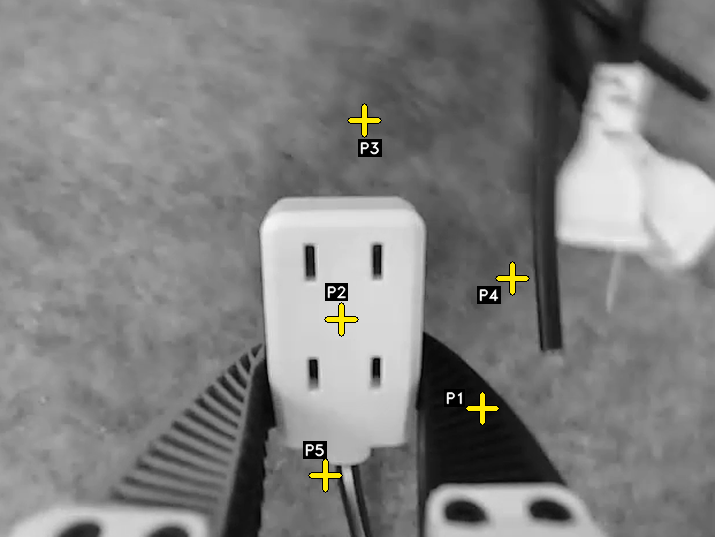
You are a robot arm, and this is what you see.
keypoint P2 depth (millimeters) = 99
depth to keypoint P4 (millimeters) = 136
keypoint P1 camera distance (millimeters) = 97
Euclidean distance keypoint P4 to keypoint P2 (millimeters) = 58
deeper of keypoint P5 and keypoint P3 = keypoint P5
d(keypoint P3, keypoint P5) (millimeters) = 94
